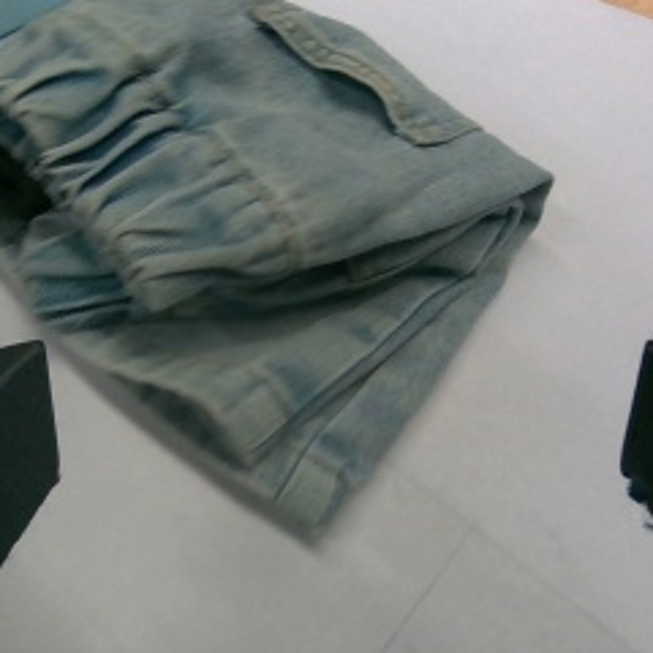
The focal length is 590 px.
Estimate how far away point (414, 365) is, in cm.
19.4
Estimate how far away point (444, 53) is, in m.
0.31
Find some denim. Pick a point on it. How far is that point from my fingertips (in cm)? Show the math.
Where the fingertips would meet: pixel (328, 371), depth: about 11.2 cm
Denim: pixel (259, 265), depth: about 17.2 cm
Forward = object depth - fingertip depth = 17.2 - 11.2 = 6.0 cm
Right of the fingertips: about -1.5 cm
Down from the fingertips: about -2.6 cm
Total distance = sqrt(forward^2 + right^2 + down^2) = sqrt(6.0^2 + (-1.5)^2 + (-2.6)^2) = 6.7 cm
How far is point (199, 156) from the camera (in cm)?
18.4
